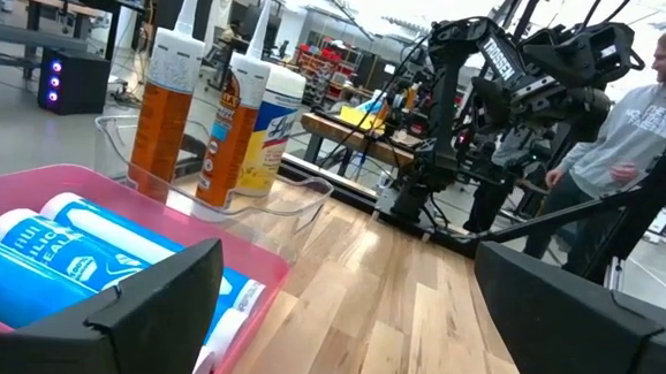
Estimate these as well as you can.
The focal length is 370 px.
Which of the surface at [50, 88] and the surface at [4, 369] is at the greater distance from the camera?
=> the surface at [50, 88]
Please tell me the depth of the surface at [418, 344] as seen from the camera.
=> 16.8 in
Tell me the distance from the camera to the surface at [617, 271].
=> 28.1 in
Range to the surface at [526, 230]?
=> 28.9 in
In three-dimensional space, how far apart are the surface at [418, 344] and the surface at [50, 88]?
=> 139.3 in
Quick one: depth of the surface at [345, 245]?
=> 24.2 in
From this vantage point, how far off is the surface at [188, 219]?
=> 14.8 in
